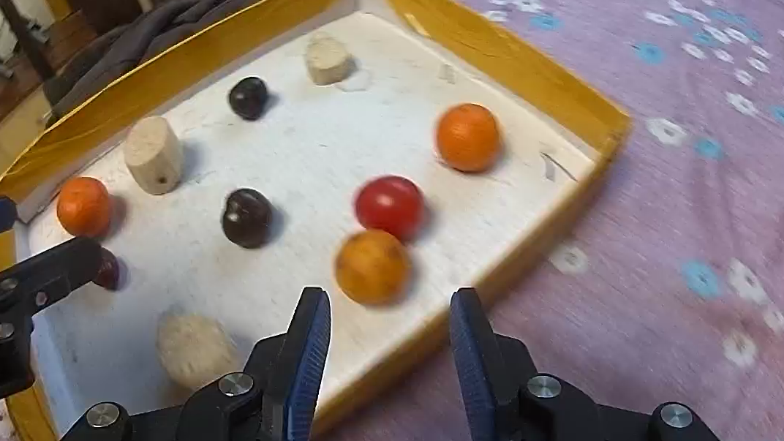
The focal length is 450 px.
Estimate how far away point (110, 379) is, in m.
0.173
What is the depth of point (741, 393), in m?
0.140
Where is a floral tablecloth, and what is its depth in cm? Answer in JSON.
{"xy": [719, 208], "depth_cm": 19.8}
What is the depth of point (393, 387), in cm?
16.9
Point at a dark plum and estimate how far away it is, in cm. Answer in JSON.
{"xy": [247, 217], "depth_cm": 20.4}
